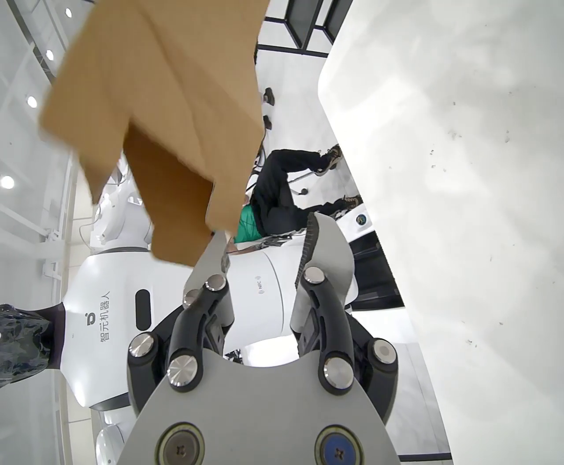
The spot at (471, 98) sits 0.234 m from the camera.
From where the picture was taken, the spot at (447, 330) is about 0.299 m away.
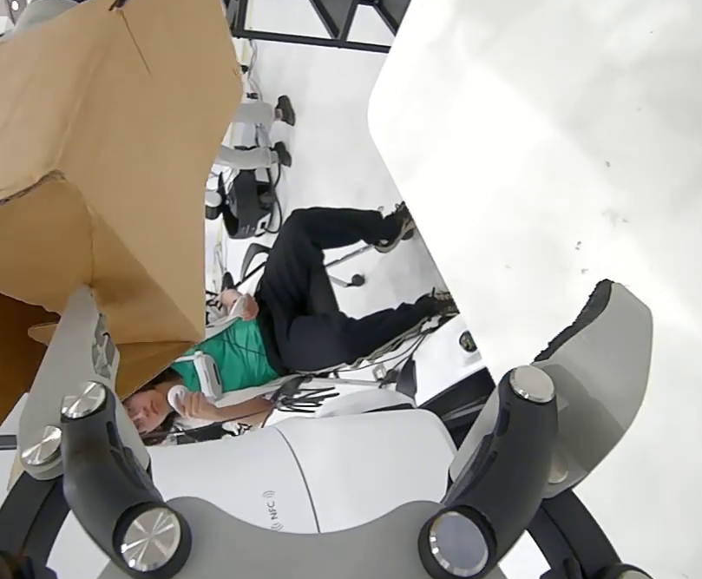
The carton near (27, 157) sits 0.097 m from the camera.
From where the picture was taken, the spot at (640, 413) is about 0.318 m away.
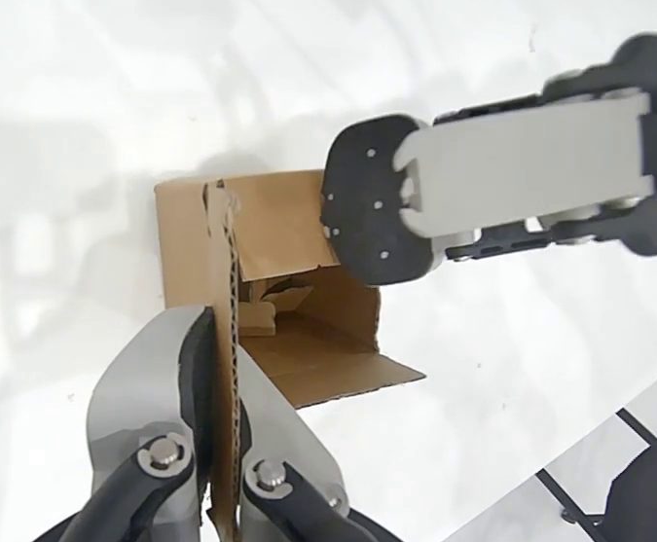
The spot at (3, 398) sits 0.191 m from the camera.
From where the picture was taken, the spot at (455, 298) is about 0.377 m away.
